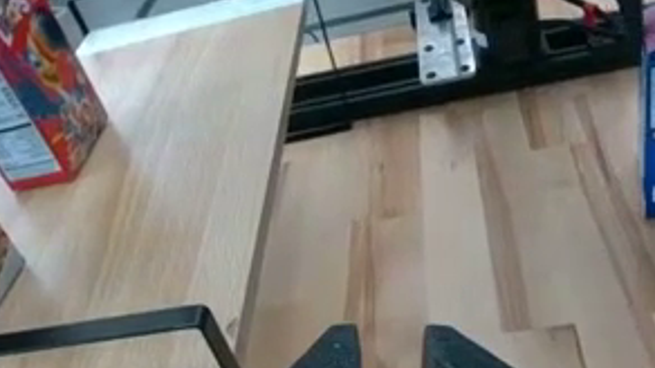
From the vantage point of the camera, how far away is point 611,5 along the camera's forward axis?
0.72 meters

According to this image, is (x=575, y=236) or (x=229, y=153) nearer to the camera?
(x=229, y=153)

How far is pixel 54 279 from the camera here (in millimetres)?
353

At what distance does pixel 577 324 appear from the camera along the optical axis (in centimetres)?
43.1

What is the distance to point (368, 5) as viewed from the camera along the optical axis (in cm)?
295.3

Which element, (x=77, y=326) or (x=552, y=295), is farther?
(x=552, y=295)

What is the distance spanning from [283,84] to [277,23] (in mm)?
95

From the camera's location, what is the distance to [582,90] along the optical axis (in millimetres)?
627

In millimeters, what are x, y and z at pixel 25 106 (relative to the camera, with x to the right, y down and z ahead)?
(-165, -42, 399)

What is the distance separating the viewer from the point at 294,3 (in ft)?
1.82

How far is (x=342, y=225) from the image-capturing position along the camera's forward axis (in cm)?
56.6

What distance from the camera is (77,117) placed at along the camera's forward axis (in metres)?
0.44

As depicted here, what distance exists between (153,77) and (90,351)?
0.26 m

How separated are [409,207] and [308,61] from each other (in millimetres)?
271

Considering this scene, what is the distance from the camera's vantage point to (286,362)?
466mm

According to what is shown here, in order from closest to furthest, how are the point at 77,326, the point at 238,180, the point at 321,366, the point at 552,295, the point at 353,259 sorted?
the point at 321,366, the point at 77,326, the point at 238,180, the point at 552,295, the point at 353,259

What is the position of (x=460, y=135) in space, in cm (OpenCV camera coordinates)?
(11.2, -4.0, 61.8)

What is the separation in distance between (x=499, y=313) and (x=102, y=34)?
394 millimetres

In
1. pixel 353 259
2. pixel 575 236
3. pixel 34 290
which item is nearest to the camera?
pixel 34 290

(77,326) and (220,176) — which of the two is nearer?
(77,326)

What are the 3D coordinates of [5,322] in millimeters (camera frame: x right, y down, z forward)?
(-152, 65, 337)

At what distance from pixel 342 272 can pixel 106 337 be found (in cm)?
27.4

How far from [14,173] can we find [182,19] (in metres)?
0.22
